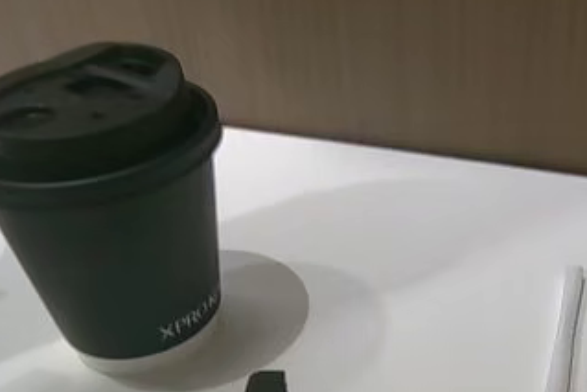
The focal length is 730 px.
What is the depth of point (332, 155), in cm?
42.9
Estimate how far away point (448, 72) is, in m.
0.395
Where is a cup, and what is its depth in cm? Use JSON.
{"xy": [105, 203], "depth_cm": 22.9}
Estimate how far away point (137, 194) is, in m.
0.233
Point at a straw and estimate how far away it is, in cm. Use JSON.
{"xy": [558, 385], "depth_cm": 29.0}
